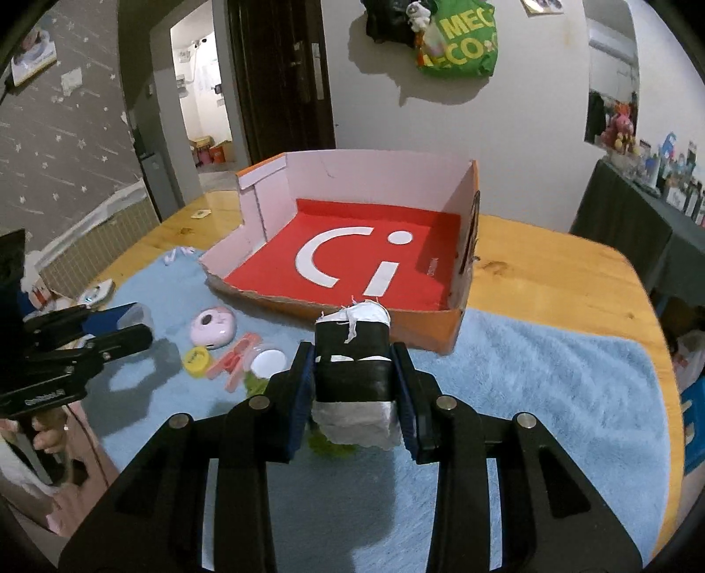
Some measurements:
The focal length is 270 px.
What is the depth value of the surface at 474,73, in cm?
69 cm
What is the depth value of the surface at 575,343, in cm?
20 cm
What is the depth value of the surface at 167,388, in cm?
20 cm
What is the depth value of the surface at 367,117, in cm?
113 cm
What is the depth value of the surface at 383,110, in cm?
107 cm
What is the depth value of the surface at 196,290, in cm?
32 cm
